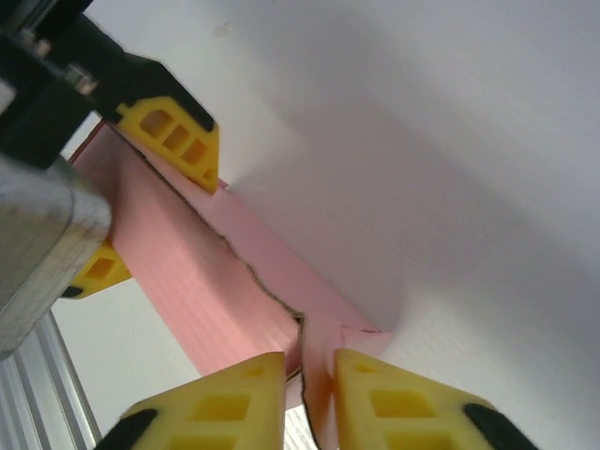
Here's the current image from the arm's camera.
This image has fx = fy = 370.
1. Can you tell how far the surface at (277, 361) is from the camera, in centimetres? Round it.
8 cm.
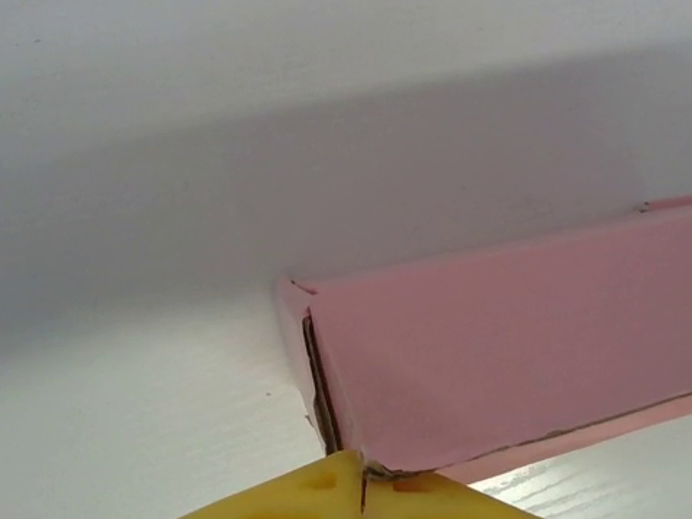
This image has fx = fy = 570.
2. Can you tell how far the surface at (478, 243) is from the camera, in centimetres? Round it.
21 cm.
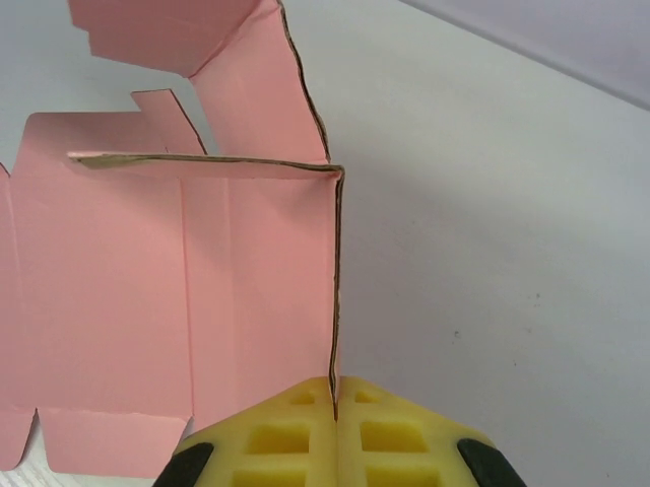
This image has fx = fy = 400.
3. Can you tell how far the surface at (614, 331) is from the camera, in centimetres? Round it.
29 cm.
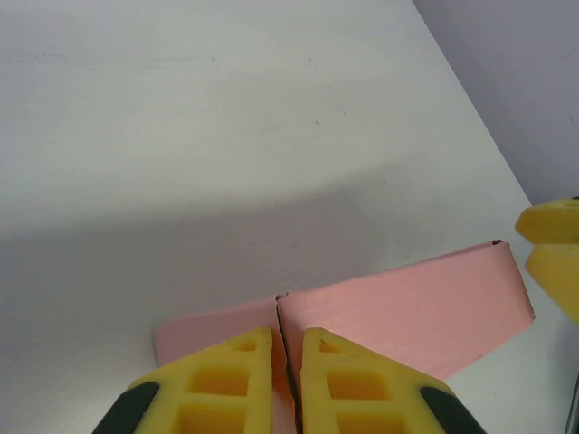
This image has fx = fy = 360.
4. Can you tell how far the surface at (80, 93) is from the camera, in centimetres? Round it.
19 cm.
